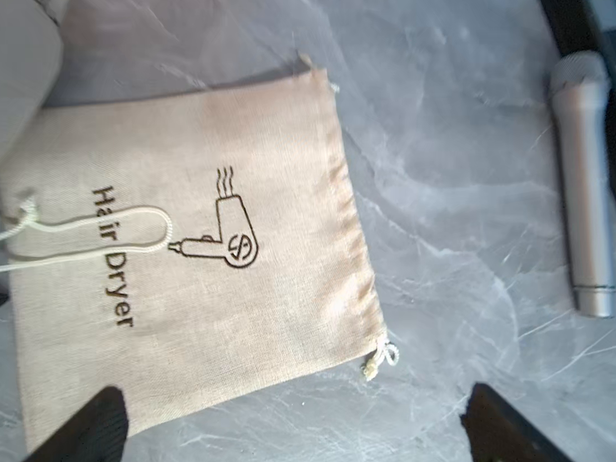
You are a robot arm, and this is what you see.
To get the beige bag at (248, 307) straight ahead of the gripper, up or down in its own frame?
Down.
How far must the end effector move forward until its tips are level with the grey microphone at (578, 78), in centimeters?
Roughly 30.2 centimeters.
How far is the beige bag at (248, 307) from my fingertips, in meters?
Roughly 0.180 meters.
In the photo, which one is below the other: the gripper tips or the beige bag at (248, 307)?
The gripper tips.
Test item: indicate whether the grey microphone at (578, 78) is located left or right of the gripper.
Right.
